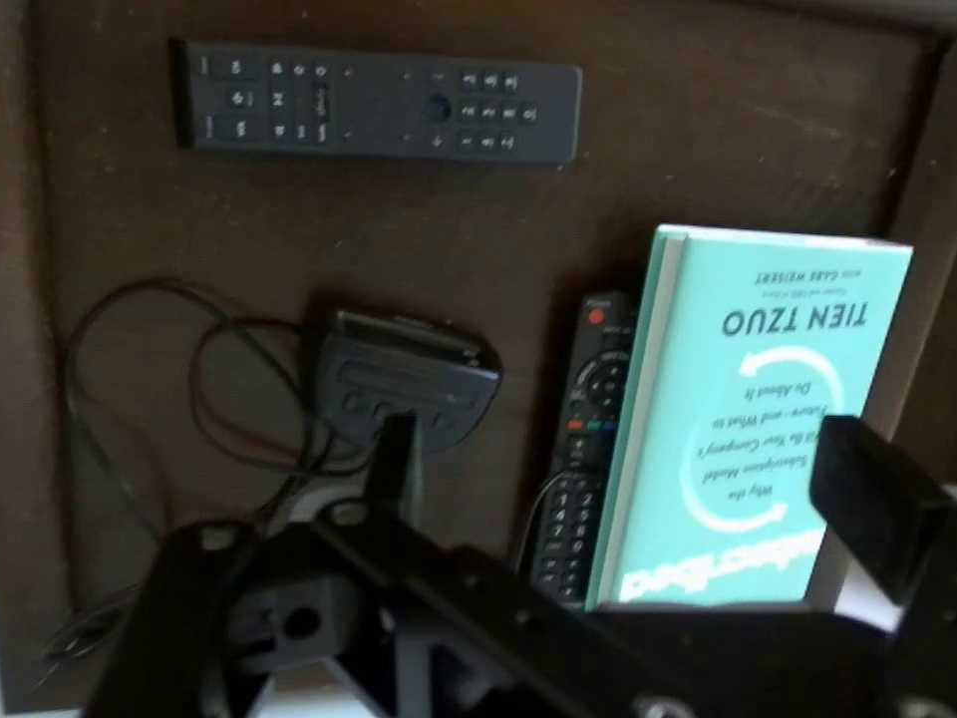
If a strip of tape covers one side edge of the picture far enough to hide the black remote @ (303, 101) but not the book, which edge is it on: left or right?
left

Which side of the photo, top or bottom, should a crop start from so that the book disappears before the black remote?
bottom

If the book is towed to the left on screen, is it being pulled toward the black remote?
yes

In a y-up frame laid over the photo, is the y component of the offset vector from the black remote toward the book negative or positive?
negative

